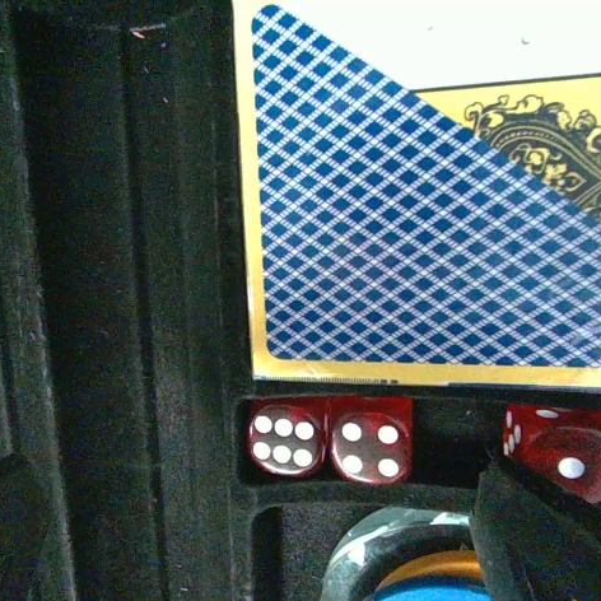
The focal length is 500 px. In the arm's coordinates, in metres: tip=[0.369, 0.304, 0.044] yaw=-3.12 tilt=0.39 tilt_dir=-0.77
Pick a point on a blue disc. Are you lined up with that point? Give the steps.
Blue disc: pixel (424, 592)
Going straight down, the gripper lands at: (268, 460)
Error right in the image ≈ 0.032 m
Error up in the image ≈ -0.024 m
Image right, in the arm's axes = (cos(yaw), sin(yaw)) = (cos(-3.12), sin(-3.12)) = (-1.000, -0.022)
Image up, in the arm's axes = (-sin(yaw), cos(yaw)) = (0.022, -1.000)
Move = error right × image right + error up × image up = 0.032 × (-1.000, -0.022) + (-0.024) × (0.022, -1.000) = (-0.033, 0.023) m
New position = tip + move = (0.369, 0.304) + (-0.033, 0.023) = (0.336, 0.327) m
Length of the move = √((-0.033)² + 0.023²) = 0.040 m
Lined up (within 0.02 m)? 0.040 ≥ 0.02, so no
